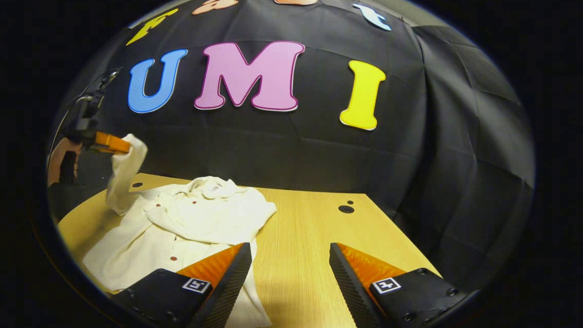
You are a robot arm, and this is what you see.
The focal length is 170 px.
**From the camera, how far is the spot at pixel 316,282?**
The spot at pixel 316,282 appears at a camera distance of 204 millimetres.

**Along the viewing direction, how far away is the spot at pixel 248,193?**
The spot at pixel 248,193 appears at a camera distance of 501 millimetres.

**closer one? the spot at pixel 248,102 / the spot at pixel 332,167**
Between the spot at pixel 248,102 and the spot at pixel 332,167, the one that comes first in depth is the spot at pixel 248,102.

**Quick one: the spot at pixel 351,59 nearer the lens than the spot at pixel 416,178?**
yes

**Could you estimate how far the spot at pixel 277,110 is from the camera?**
The camera sees the spot at pixel 277,110 at a depth of 502 millimetres.

